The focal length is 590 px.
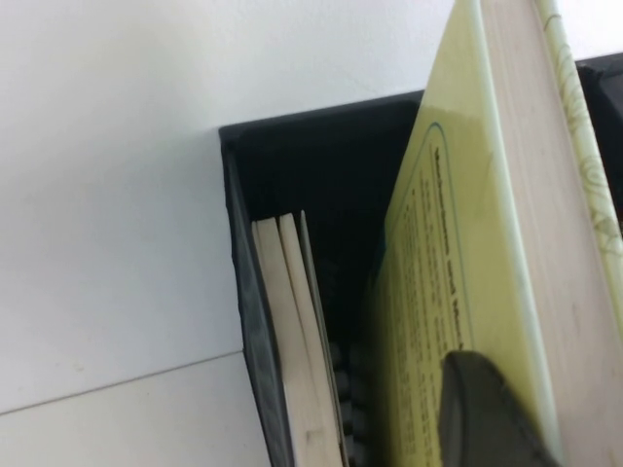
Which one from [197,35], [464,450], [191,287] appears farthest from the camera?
[191,287]

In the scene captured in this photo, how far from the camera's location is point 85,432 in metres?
0.451

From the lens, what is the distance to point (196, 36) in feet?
0.889

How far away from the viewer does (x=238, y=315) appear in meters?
0.454

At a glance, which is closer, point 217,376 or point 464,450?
point 464,450

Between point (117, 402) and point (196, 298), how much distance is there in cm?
12.4

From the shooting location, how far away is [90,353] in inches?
16.79

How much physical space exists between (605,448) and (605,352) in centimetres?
1.4

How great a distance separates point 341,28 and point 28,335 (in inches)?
10.86

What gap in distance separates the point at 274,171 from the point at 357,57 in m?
0.078

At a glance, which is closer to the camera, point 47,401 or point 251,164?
point 251,164

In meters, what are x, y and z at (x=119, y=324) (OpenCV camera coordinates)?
(-0.131, 0.058, 0.410)

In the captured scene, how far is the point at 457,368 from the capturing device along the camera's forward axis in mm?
102

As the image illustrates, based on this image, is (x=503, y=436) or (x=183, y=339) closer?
(x=503, y=436)

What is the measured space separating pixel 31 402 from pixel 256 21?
1.123ft

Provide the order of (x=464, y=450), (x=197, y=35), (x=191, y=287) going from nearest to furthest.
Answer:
(x=464, y=450)
(x=197, y=35)
(x=191, y=287)

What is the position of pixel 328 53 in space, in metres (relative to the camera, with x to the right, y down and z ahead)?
(0.011, -0.095, 0.300)

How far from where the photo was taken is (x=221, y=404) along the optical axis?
0.475m

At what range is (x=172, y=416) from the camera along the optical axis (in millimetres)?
465

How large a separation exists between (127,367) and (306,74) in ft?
0.917

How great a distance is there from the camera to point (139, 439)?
1.489ft

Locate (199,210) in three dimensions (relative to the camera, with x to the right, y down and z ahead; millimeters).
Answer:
(-65, -18, 349)

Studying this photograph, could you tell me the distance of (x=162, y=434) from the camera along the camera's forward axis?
1.501ft
